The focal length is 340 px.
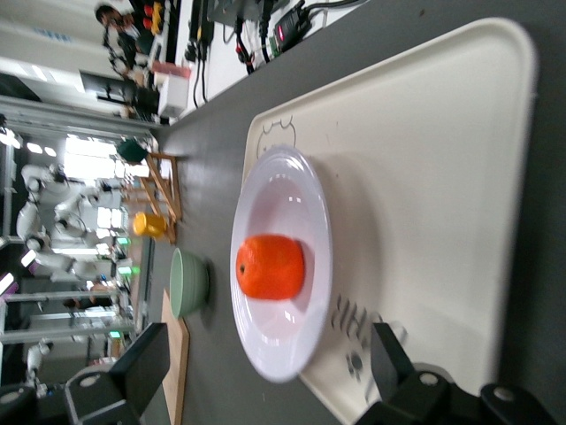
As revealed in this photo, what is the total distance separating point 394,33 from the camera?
0.26 meters

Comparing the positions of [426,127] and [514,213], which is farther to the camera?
[426,127]

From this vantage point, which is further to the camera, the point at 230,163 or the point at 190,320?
the point at 190,320

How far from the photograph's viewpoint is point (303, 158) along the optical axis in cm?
28.1

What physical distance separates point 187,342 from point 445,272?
703 mm

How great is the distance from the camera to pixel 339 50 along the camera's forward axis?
32.5 centimetres

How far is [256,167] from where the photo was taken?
1.261ft

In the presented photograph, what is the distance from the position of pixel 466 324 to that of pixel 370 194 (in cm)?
11.4

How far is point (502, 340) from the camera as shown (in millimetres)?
172

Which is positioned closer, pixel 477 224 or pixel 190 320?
pixel 477 224

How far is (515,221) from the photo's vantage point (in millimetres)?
171

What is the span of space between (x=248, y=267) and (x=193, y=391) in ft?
1.72

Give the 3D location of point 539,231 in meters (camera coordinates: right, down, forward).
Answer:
(0.121, 0.008, 0.162)

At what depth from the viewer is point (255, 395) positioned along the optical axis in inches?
16.97

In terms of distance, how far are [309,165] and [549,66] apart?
156mm

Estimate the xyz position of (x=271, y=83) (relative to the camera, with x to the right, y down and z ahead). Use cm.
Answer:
(-2.0, -17.8, 46.8)

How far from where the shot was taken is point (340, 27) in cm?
32.6

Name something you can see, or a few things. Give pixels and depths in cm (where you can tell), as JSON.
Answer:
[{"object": "plate", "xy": [292, 186]}, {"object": "orange", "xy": [270, 266], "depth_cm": 31.3}]
